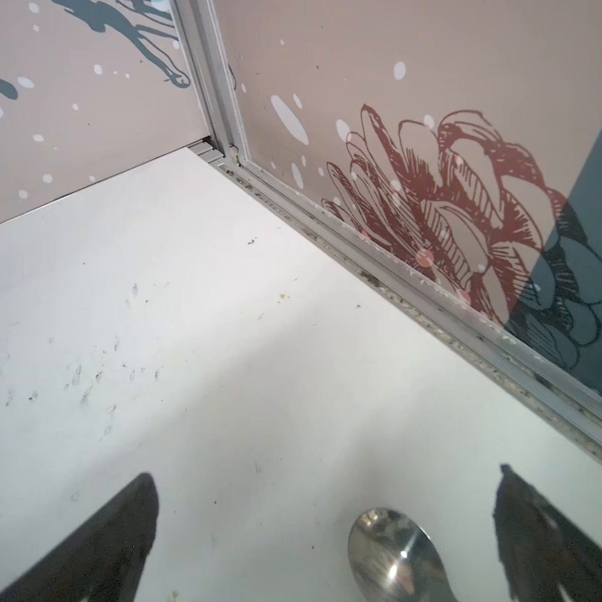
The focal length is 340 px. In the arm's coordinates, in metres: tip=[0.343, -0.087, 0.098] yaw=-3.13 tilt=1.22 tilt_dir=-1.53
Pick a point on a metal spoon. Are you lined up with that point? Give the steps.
Metal spoon: pixel (395, 557)
Where the gripper would land if lowered vertically: (335, 548)
Error right in the image ~ 0.026 m
Error up in the image ~ -0.005 m
Image right, in the arm's axes = (cos(yaw), sin(yaw)) = (cos(-3.13), sin(-3.13)) = (-1.000, -0.012)
Image up, in the arm's axes = (-sin(yaw), cos(yaw)) = (0.012, -1.000)
Move = error right * image right + error up * image up = 0.026 * (-1.000, -0.012) + (-0.005) * (0.012, -1.000) = (-0.026, 0.005) m
New position = tip + move = (0.343, -0.087) + (-0.026, 0.005) = (0.317, -0.082) m
Distance to move = sqrt((-0.026)**2 + 0.005**2) = 0.026 m
Lined up (within 0.02 m)? 0.026 >= 0.02, so no
